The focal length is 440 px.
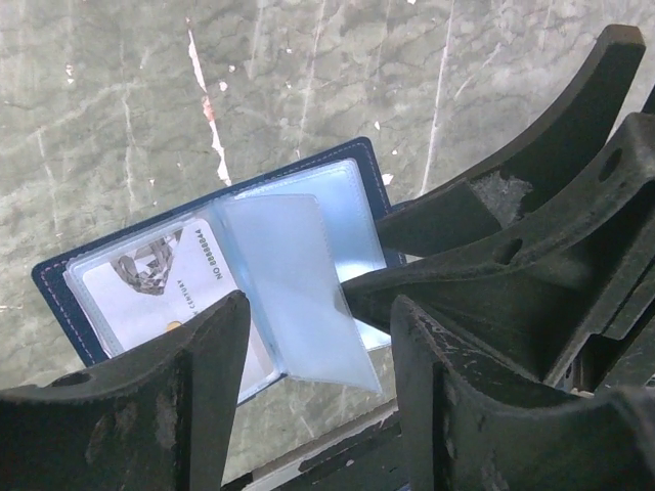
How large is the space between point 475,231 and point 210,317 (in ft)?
0.39

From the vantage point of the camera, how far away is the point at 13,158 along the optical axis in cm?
16.9

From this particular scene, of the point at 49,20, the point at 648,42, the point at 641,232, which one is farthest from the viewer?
the point at 648,42

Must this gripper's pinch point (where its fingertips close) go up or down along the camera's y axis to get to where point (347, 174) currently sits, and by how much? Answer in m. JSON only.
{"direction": "up", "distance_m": 0.052}

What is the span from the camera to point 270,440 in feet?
0.79

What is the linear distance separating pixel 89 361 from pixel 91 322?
0.02m

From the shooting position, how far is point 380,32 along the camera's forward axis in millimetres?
224

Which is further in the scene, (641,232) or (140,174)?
(140,174)

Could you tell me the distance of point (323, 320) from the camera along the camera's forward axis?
182mm

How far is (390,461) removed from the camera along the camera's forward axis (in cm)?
27.9

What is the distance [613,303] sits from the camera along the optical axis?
10.5 centimetres

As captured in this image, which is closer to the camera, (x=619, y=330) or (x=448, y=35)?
(x=619, y=330)

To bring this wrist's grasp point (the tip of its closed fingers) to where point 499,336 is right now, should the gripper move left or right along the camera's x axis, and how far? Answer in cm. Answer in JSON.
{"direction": "right", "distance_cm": 5.8}

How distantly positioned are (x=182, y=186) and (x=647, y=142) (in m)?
0.17

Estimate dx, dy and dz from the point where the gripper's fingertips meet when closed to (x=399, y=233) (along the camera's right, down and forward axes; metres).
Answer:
(0.035, -0.024, 0.050)

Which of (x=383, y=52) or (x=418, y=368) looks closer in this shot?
(x=418, y=368)

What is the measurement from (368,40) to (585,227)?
16.4 centimetres

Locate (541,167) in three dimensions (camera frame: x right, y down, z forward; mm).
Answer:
(77, -28, 156)

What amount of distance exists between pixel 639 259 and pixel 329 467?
8.63 inches

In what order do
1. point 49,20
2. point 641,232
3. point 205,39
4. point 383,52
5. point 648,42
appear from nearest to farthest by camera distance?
1. point 641,232
2. point 49,20
3. point 205,39
4. point 383,52
5. point 648,42

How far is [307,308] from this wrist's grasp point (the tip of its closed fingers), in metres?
0.04

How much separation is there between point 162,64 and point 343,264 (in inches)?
4.50

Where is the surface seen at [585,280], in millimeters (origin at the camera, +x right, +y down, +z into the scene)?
(66, 9, 111)

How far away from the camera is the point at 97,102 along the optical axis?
17.7 cm

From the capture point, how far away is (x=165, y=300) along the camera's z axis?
20.0cm

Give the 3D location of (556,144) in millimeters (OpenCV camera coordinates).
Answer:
(79, -35, 150)

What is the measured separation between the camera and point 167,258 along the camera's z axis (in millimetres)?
197
